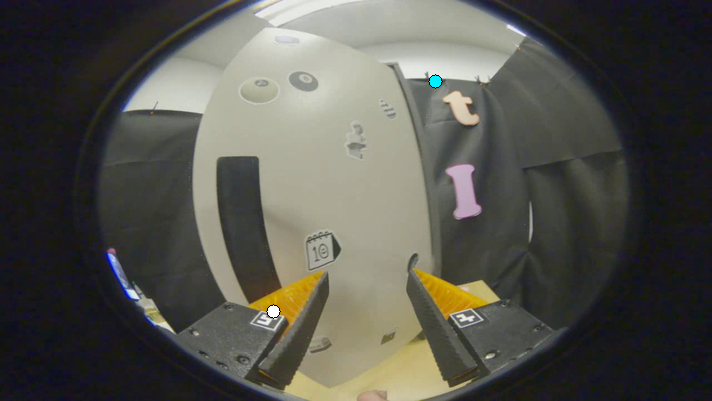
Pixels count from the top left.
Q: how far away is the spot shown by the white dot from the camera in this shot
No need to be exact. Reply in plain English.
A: Somewhere near 8 cm.
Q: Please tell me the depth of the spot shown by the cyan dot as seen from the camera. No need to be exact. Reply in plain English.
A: Looks like 77 cm.
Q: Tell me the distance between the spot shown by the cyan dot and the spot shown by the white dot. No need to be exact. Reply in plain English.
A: Somewhere around 127 cm.
